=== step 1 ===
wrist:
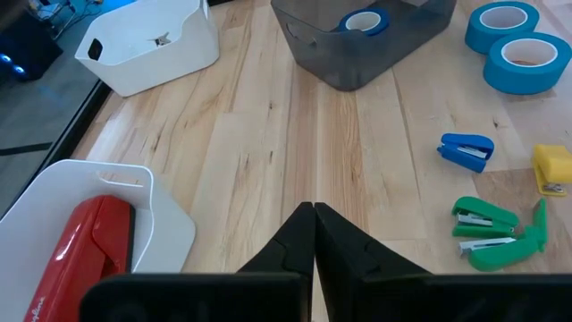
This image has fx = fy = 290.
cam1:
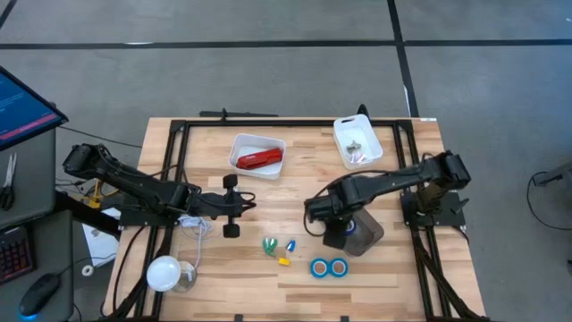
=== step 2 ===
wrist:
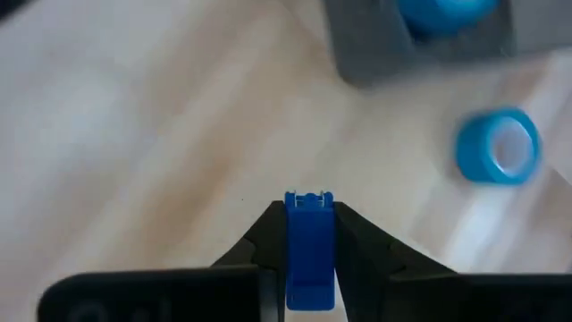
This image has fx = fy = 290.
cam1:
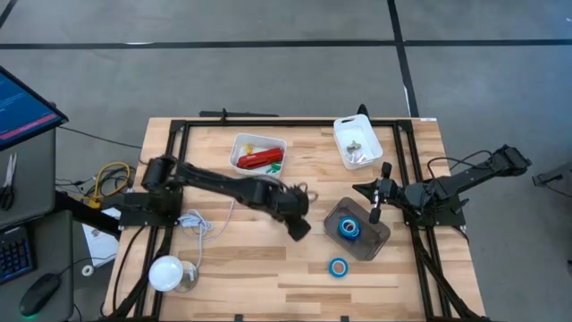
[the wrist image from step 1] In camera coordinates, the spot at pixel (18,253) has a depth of 250mm.
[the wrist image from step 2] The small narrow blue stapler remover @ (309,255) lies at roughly 89mm from the camera.
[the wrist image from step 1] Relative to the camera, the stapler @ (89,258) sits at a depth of 239mm.
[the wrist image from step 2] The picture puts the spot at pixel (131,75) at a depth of 166mm.
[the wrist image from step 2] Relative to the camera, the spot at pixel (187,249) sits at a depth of 177mm.
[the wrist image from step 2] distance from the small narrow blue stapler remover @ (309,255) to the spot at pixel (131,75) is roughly 146mm
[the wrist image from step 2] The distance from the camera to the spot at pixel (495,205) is 251mm.
